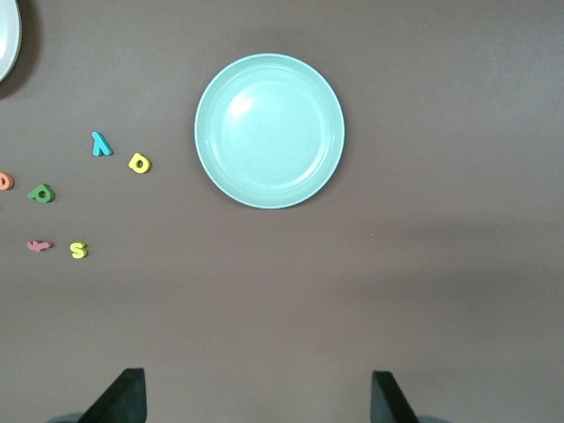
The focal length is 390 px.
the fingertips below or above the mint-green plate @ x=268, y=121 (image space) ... below
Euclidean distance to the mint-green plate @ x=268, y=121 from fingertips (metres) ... 0.422
